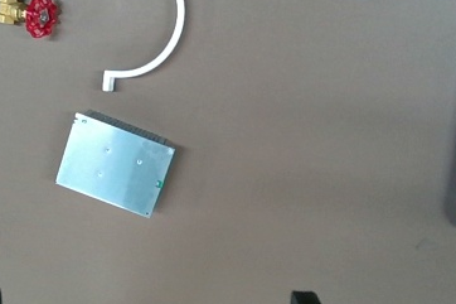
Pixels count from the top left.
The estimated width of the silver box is 130 mm.
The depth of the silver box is 612 mm.
